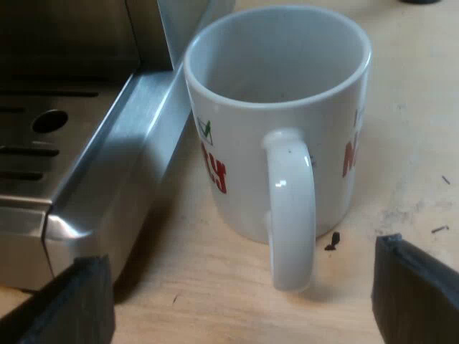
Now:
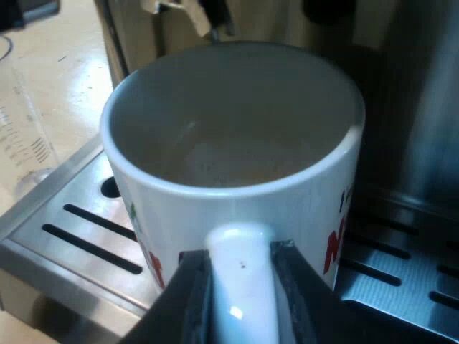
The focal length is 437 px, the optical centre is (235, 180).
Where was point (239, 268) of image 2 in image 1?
moved
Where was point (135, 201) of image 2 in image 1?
moved
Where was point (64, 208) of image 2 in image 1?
out of view
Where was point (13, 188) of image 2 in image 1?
out of view
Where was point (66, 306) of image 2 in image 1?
out of view
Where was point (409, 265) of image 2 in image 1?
out of view
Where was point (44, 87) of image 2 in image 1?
out of view
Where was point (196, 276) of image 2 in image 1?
on the gripper
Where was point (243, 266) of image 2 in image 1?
moved
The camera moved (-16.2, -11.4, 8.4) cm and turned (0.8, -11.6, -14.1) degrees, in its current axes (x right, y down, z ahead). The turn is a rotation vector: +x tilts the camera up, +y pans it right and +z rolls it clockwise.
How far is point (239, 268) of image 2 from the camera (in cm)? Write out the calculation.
Match in image 1: it moved, so can't triangulate
Depth by eye ≈ 10.4 cm
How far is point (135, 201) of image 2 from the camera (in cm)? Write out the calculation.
Match in image 1: it moved, so can't triangulate
Depth by eye ≈ 12.9 cm
